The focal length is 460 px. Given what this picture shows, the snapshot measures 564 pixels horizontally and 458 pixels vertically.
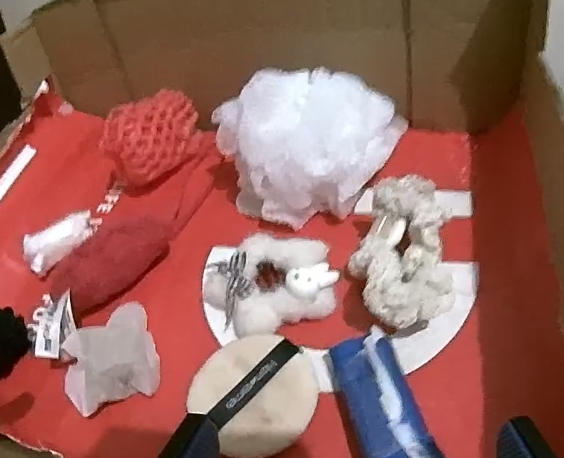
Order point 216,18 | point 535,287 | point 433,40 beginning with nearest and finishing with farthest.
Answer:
point 535,287 < point 433,40 < point 216,18

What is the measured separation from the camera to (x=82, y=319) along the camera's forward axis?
0.235 m

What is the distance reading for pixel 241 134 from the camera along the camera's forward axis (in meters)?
0.233

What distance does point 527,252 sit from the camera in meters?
0.188

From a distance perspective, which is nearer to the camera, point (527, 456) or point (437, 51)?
point (527, 456)

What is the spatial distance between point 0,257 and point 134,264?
123 mm

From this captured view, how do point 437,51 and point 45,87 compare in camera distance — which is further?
point 45,87

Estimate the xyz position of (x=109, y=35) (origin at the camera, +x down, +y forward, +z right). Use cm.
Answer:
(-14.6, 30.5, -13.0)

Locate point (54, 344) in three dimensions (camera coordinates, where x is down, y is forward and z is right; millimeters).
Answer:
(50, 195, -110)

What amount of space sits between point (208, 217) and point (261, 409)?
0.444 ft

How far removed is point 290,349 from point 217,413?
39 mm

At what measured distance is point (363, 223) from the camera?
0.804 ft

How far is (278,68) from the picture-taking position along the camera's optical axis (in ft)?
0.976

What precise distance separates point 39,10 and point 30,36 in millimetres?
22

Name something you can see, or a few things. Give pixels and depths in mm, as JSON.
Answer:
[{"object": "small white wad", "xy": [56, 241], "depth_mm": 264}, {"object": "puff", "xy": [258, 406], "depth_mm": 164}, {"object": "beige scrunchie", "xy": [403, 260], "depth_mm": 185}, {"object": "fluffy white scrunchie", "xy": [273, 282], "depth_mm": 209}]

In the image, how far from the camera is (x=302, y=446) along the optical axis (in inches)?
6.37

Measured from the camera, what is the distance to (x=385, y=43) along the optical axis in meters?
0.264

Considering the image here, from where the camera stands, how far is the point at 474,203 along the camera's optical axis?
240 millimetres
